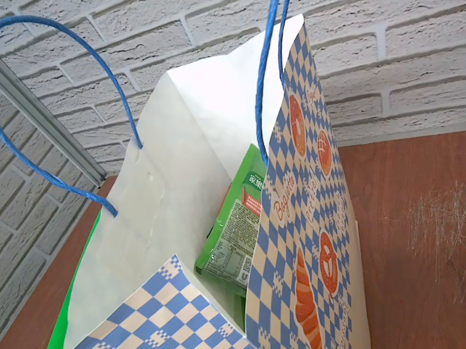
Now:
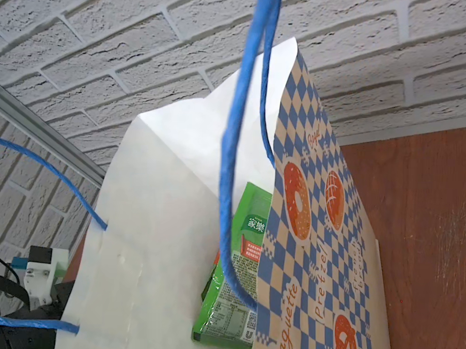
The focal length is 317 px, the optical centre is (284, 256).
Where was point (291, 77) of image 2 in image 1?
[298, 38]
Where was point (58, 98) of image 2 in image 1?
[70, 92]
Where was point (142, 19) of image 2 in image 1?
[161, 25]
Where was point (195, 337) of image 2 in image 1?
[197, 270]
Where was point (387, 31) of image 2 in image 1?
[368, 49]
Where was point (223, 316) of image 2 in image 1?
[223, 255]
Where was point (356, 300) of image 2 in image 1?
[338, 236]
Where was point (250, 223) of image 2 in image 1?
[250, 179]
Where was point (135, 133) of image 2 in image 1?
[163, 86]
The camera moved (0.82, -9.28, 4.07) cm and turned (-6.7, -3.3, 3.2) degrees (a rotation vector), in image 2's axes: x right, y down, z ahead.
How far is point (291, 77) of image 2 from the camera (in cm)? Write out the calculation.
Same point in image 1: (298, 38)
Lens distortion: small, but non-square pixels can throw off triangulation
Estimated depth ≈ 19.8 cm
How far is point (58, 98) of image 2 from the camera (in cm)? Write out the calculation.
Same point in image 1: (70, 92)
Lens distortion: small, but non-square pixels can throw off triangulation
Estimated depth ≈ 64.9 cm
